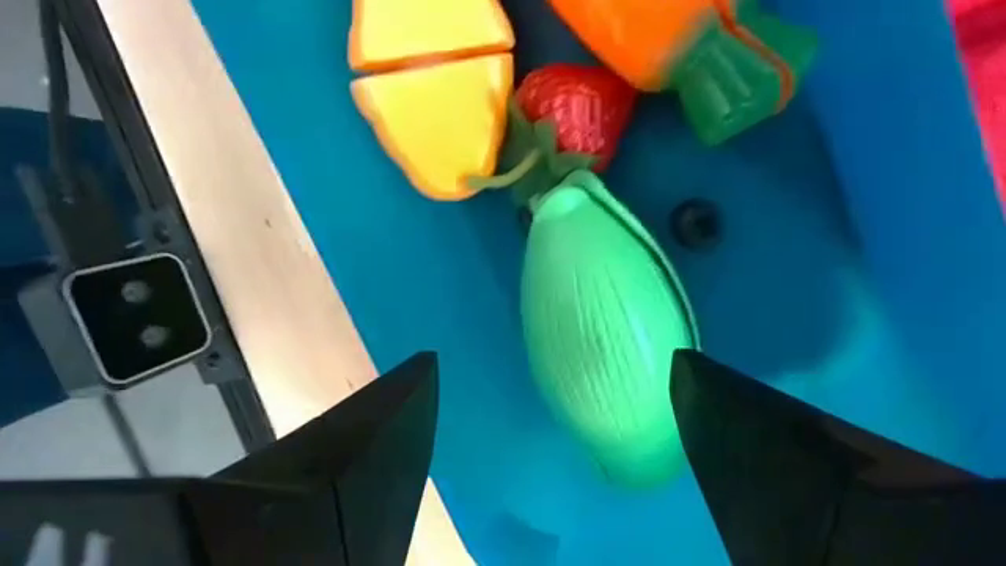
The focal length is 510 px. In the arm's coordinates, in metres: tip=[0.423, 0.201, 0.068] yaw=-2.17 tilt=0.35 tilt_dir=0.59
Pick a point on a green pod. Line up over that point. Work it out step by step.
Green pod: pixel (605, 312)
Where the gripper would land: (586, 331)
Gap right in the image ≈ 0.005 m
Gap up in the image ≈ 0.006 m
Image right, in the arm's axes = (cos(yaw), sin(yaw)) = (cos(-2.17), sin(-2.17)) = (-0.564, -0.826)
Image up, in the arm's axes = (-sin(yaw), cos(yaw)) = (0.826, -0.564)
Move = gap right · image right + gap up · image up = 0.005 · (-0.564, -0.826) + 0.006 · (0.826, -0.564) = (0.002, -0.008) m
New position = tip + move = (0.423, 0.201) + (0.002, -0.008) = (0.425, 0.193) m
Length of the move = √(0.002² + (-0.008)²) = 0.008 m
Lined up already (within 0.02 m)? 0.008 < 0.02, so yes
